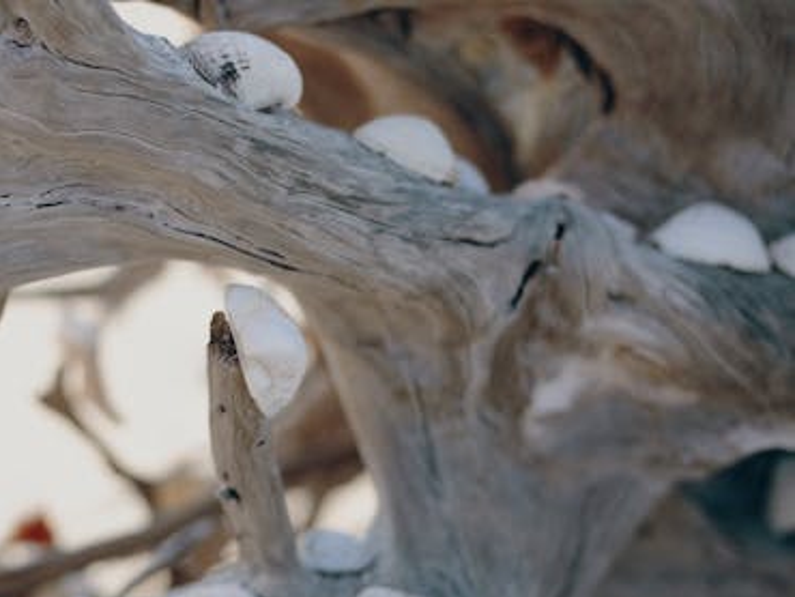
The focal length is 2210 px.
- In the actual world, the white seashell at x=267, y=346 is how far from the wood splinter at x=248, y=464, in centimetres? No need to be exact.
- About 8 cm.
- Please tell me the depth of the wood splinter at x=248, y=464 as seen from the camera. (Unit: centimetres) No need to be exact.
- The camera is 95 cm from the wood splinter at x=248, y=464.
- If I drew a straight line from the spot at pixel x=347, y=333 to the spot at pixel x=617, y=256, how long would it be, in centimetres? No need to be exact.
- Close to 13 cm.
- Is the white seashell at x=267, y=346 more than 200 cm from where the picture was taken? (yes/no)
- no
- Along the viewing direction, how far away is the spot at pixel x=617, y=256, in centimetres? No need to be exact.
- I'd say 99 cm.
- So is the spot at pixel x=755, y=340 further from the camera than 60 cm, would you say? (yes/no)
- yes
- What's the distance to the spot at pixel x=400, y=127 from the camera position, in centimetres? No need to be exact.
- 98 cm or so.
